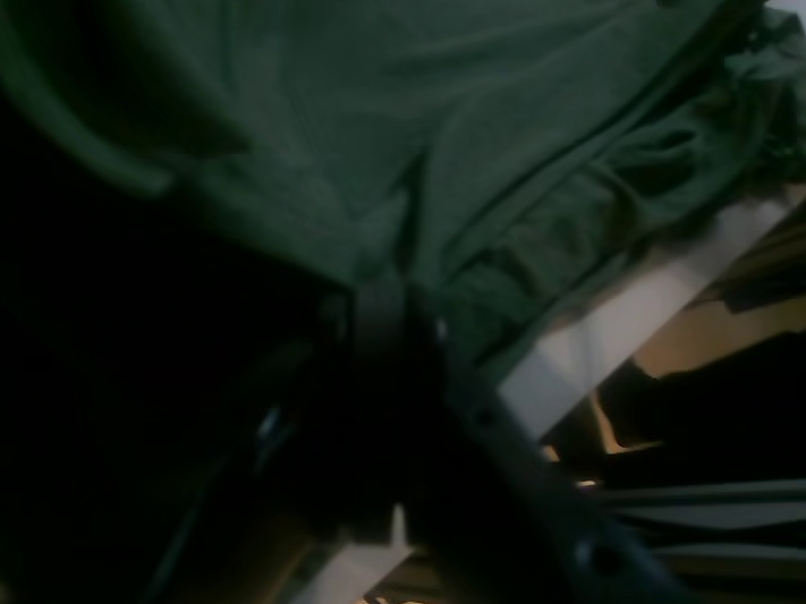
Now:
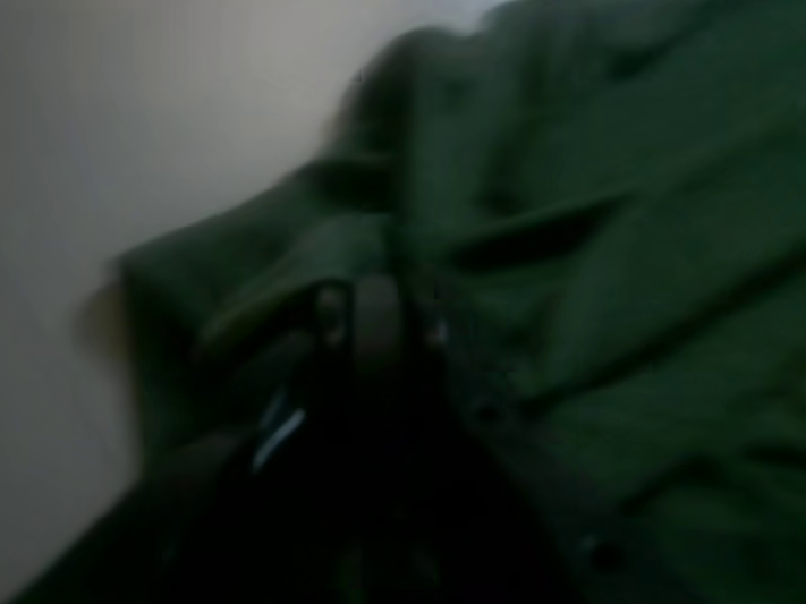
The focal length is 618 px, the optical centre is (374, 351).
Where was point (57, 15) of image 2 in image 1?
out of view
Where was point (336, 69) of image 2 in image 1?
out of view
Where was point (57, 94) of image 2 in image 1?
out of view
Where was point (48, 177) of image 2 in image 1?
out of view
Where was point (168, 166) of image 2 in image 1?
out of view
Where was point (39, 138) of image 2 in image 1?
out of view
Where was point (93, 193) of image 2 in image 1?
out of view
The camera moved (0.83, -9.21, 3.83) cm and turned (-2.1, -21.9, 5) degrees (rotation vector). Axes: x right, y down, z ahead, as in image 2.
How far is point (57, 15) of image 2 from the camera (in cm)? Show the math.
In image 1: out of view, so can't triangulate
Estimated depth ≈ 21.5 cm
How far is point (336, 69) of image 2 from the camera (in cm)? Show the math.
In image 1: out of view, so can't triangulate
Estimated depth ≈ 22.5 cm
